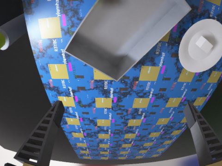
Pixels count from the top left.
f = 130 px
Check which of the plate located at column 195, row 54 and the block located at column 204, row 44 is farther from the camera.
plate
Estimate the camera's range to the bin located at column 123, row 32. (Unit: metres)
0.394
Which is closest to the camera between the point at column 136, row 6 and the point at column 10, row 11?
point at column 136, row 6
Along the viewing direction, how far away is the point at column 151, row 89, in metres?
0.561
Between the point at column 82, row 146 and the point at column 68, row 15, what's closest to the camera?
point at column 68, row 15
Please verify whether the lens is less than 0.15 m from the point at column 29, row 10.
No.
Need depth of the point at column 197, row 19 from the camera. (Unit: metres)
0.349
